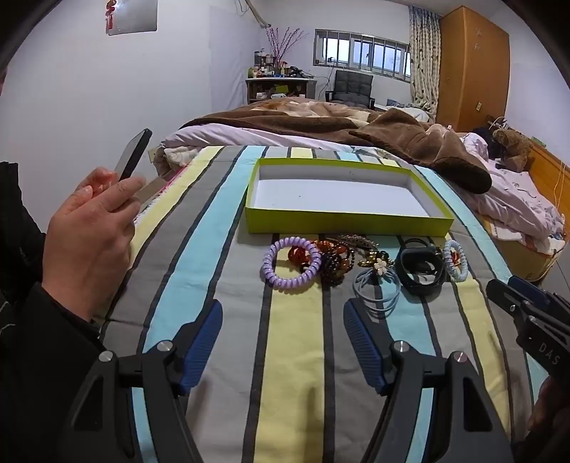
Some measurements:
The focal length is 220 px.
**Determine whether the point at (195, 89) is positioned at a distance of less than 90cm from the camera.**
no

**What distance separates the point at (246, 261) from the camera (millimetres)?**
218mm

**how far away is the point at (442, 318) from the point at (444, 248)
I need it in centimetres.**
8.6cm

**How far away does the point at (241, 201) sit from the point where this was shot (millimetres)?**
299mm

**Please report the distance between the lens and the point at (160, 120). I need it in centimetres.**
114.9cm

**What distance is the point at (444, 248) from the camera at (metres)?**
0.205m

